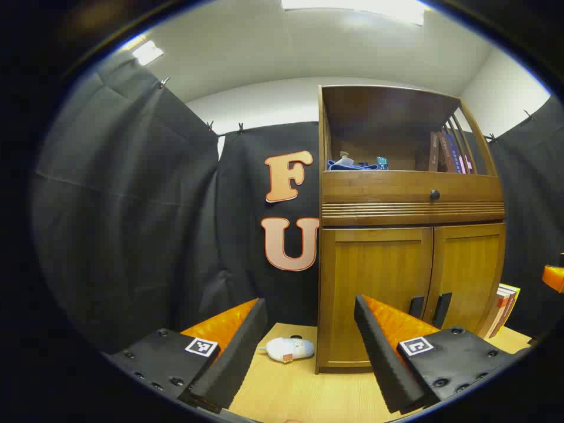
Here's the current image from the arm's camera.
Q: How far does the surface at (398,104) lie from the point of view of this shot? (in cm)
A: 56.6
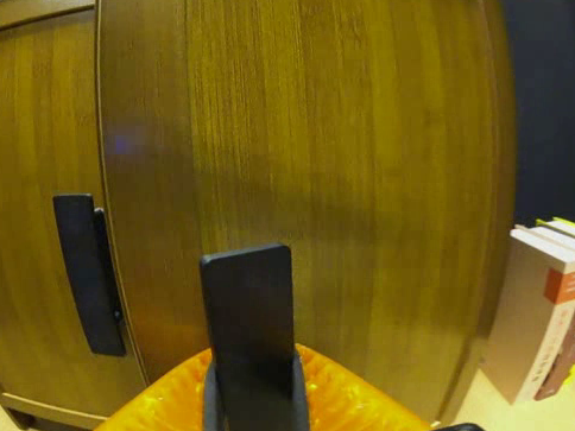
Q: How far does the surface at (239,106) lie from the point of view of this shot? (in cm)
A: 15.6
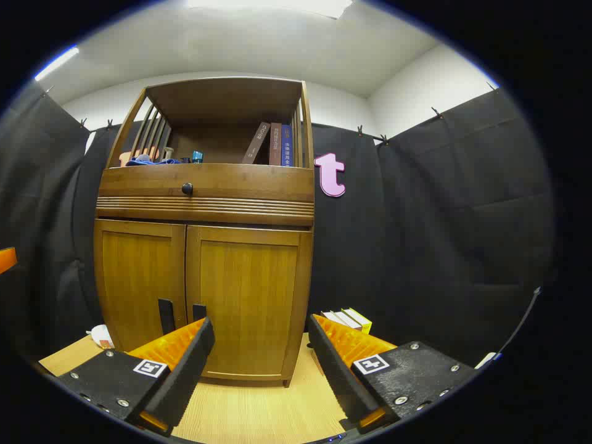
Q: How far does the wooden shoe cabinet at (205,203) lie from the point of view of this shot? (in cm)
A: 40.2
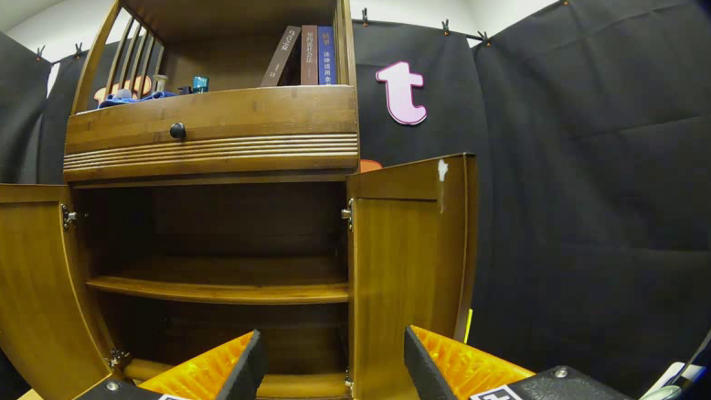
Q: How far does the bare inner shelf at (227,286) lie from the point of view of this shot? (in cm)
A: 51.0
